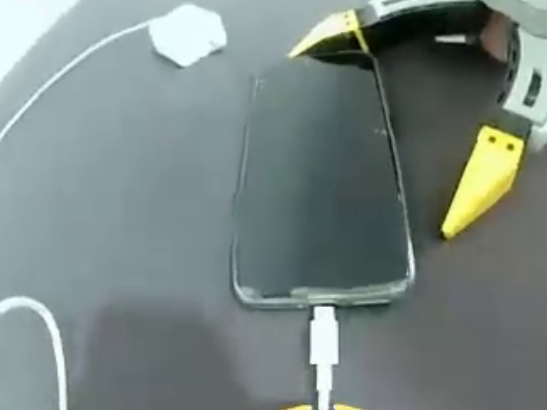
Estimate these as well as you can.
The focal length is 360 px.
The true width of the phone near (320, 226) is 79 mm.
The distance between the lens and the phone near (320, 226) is 162 mm.
